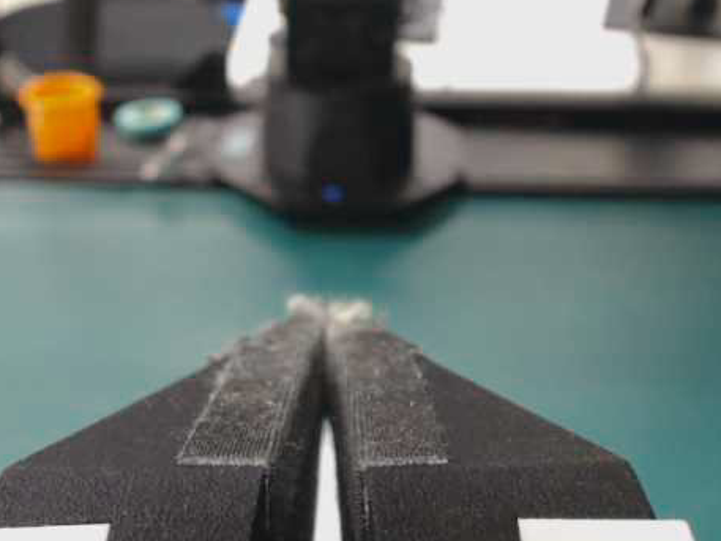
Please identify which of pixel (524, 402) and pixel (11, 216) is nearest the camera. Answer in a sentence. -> Pixel (524, 402) is the nearer one.
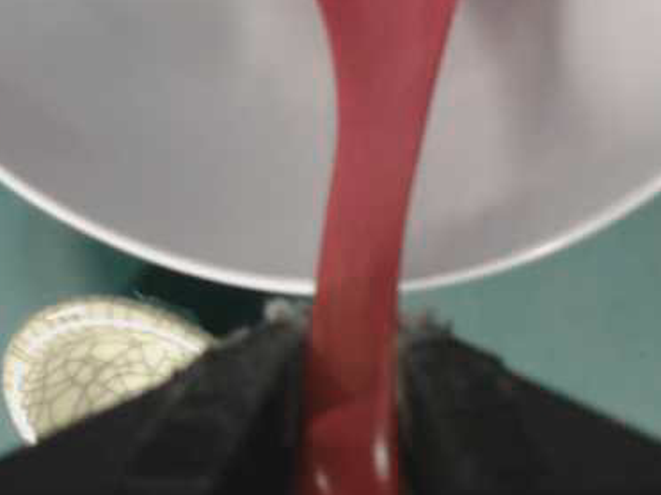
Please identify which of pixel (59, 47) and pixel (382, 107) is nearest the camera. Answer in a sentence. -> Pixel (382, 107) is the nearer one.
